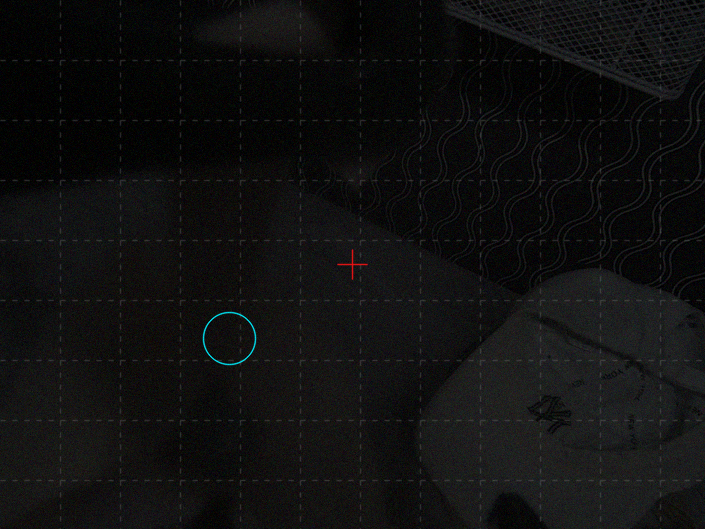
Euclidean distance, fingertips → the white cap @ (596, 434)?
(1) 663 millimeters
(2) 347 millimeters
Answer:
(2)
